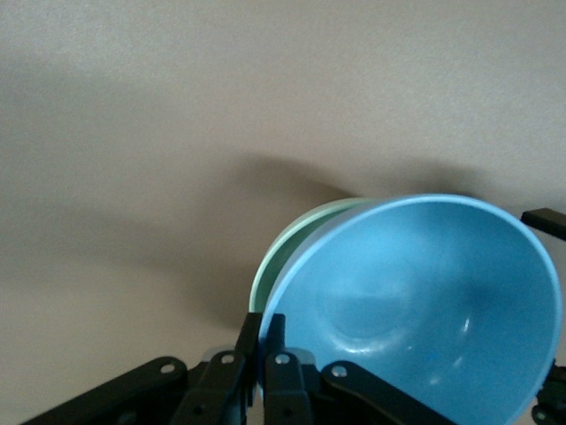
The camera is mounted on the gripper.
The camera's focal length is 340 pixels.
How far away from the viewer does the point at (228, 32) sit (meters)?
0.201 m.
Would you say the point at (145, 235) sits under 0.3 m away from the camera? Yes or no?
Yes.
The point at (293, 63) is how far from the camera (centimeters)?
20.8 cm.
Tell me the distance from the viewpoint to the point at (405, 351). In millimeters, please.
185 mm.
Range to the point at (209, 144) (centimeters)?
22.0 cm.
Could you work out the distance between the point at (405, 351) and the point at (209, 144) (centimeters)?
16.9 cm.
